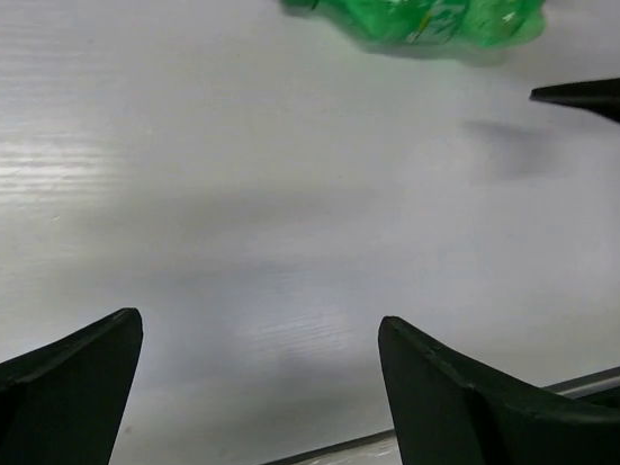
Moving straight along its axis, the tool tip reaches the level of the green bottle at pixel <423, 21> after 17.8 centimetres.
